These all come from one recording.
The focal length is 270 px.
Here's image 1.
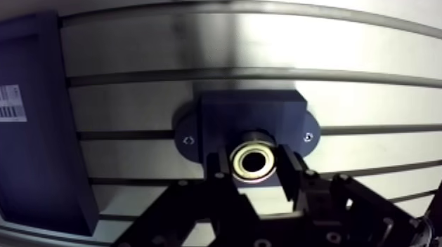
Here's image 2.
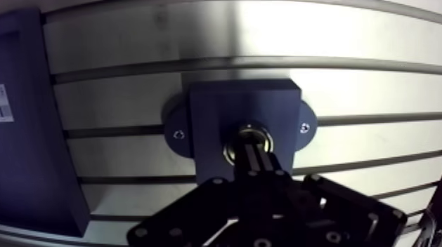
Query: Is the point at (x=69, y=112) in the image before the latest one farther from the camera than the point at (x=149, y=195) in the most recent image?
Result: No.
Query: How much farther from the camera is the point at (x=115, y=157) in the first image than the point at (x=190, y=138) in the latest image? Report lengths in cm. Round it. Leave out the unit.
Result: 3
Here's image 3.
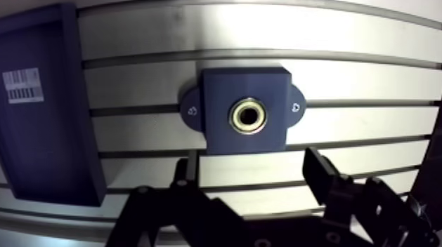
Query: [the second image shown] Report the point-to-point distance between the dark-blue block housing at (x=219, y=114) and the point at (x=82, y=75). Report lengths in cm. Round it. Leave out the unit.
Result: 11
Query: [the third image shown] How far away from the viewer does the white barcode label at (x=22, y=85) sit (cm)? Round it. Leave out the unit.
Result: 22
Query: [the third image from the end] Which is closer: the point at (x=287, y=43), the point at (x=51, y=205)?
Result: point at (x=287, y=43)
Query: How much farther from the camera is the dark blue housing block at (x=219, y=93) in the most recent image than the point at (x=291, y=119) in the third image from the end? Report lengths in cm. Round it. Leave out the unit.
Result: 3
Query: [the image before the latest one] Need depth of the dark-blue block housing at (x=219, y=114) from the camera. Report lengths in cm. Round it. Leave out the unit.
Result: 18
